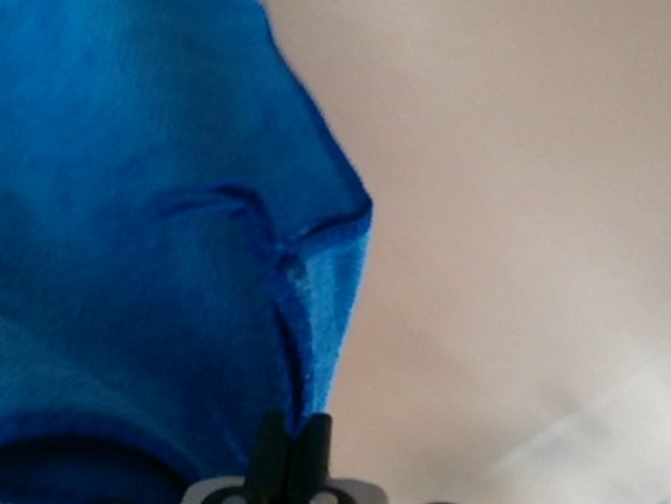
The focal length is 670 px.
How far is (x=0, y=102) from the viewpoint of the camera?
0.223 m

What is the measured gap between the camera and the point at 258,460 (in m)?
0.139

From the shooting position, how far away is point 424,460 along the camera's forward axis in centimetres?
95.1

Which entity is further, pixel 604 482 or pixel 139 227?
pixel 604 482

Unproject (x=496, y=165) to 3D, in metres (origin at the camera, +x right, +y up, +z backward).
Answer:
(0.140, 0.076, -0.576)

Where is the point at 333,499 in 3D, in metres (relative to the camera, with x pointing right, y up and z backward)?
(0.000, -0.045, -0.121)

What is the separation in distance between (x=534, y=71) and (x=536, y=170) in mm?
110

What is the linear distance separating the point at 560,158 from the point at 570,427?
1.990 ft

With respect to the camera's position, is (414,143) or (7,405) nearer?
(7,405)

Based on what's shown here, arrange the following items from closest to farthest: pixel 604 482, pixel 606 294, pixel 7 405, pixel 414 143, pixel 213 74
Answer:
pixel 7 405 < pixel 213 74 < pixel 414 143 < pixel 606 294 < pixel 604 482

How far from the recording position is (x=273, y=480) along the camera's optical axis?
0.133 m

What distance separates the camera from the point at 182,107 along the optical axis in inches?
8.44

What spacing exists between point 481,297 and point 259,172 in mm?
542

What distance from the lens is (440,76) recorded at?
1.603 feet

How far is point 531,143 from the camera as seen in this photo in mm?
570

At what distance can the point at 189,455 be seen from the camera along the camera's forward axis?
0.574 ft

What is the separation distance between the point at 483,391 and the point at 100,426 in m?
0.739

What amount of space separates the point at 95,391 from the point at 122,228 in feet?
0.159

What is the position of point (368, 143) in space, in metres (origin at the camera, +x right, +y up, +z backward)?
(0.025, 0.084, -0.509)

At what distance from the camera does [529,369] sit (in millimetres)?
863

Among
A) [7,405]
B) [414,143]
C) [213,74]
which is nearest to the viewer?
[7,405]

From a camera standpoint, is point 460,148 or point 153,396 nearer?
point 153,396

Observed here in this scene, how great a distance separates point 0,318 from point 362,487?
122 millimetres
